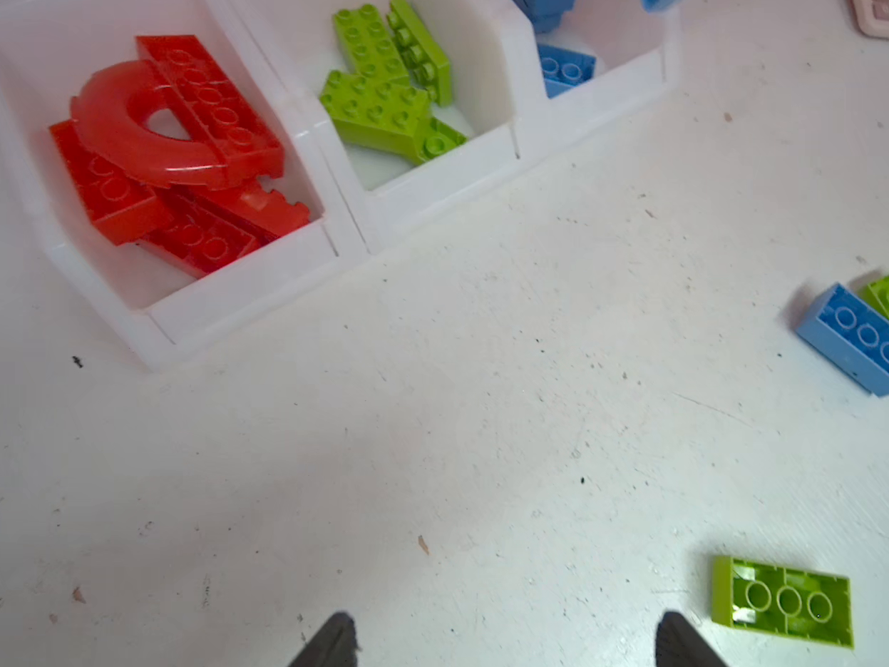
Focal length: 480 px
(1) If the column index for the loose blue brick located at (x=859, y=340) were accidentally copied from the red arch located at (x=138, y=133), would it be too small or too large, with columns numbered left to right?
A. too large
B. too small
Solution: B. too small
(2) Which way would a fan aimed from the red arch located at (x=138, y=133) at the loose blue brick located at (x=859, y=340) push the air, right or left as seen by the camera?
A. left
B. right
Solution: B. right
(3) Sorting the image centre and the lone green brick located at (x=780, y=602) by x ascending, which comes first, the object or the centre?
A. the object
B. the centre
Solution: B. the centre
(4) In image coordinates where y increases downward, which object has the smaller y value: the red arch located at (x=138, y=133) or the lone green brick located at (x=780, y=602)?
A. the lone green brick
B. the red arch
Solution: B. the red arch
